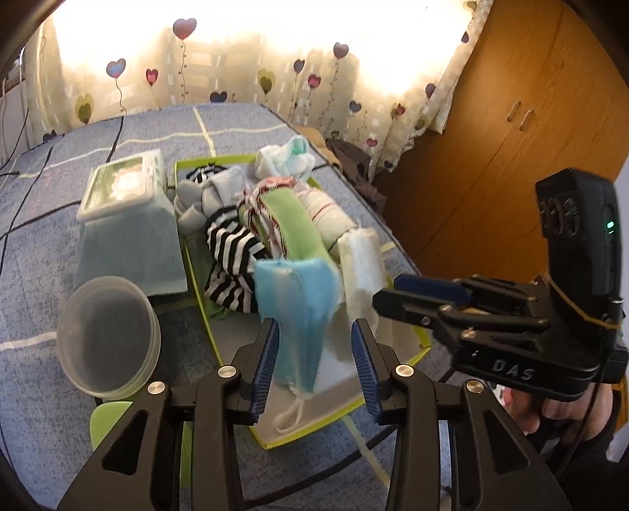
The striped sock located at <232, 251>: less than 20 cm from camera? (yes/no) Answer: yes
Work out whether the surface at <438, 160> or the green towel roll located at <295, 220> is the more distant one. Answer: the surface at <438, 160>
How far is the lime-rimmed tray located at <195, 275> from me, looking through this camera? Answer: 16.5 cm
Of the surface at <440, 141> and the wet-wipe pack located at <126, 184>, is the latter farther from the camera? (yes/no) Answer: no
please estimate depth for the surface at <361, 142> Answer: 83.7 cm
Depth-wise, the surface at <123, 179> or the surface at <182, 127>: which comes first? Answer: the surface at <123, 179>
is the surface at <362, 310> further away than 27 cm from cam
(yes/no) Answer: no
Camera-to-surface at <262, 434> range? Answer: 12.8 cm
